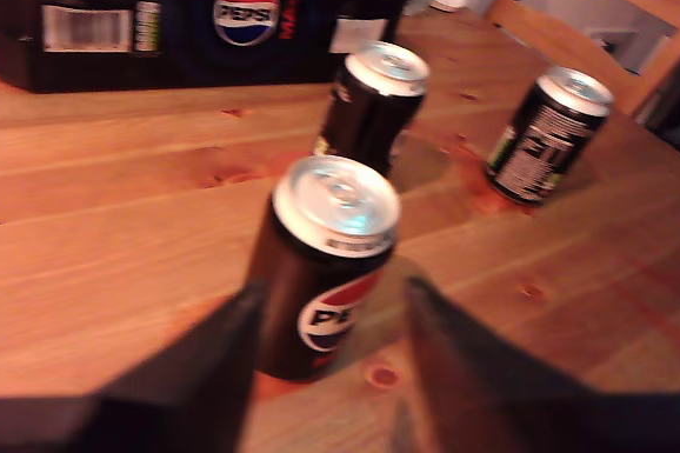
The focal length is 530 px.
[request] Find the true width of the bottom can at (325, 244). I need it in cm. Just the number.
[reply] 5.9
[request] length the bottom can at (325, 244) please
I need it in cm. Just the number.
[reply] 12.1
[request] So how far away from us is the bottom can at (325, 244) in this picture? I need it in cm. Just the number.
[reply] 22.9
